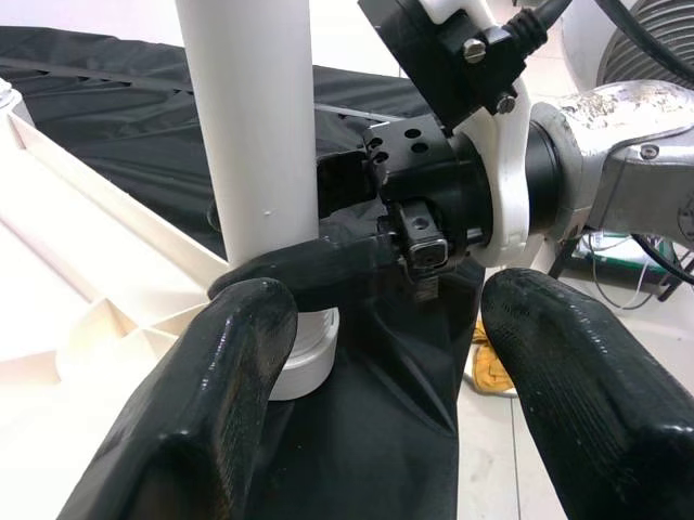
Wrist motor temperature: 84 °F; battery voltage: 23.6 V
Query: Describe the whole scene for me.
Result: A robot arm reaches in from the right, with its black gripper around an upright white tube. Two dark fingers belonging to the camera's own gripper fill the bottom corners, and a pale plastic piece with ribs is on the left. Behind them are a black sheet and a light tiled floor.
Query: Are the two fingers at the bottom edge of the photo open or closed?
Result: Open, with a gap between them
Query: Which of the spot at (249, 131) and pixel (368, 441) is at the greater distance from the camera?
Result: pixel (368, 441)
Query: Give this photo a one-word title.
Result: Robotics
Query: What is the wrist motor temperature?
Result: The wrist motor temperature is 84 °F.
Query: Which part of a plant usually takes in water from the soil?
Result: The roots
